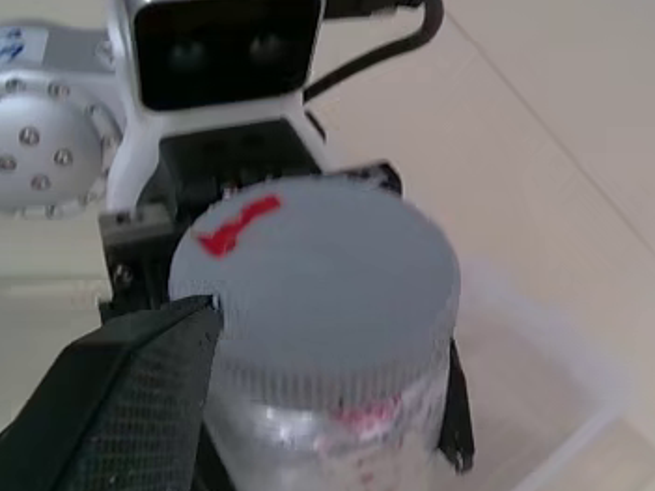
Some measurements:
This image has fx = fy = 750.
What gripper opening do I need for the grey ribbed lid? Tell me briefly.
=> About 48 millimeters.
